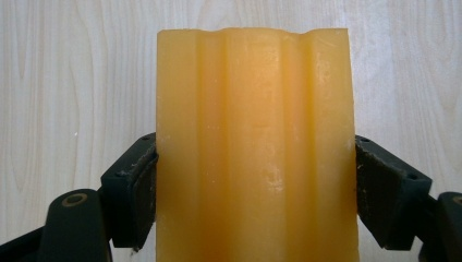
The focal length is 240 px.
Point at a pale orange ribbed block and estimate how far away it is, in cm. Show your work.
Location: (255, 128)
Edges: (157, 145), (353, 145)
Span in pixels = 353 - 157 = 196 px
Physical span ≈ 6.7 cm
Depth = focal length * physical span / span in pixels = 240 * 6.7 / 196 = 8.2 cm
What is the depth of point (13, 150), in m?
0.212
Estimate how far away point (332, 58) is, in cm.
8.1
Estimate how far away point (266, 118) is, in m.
0.077
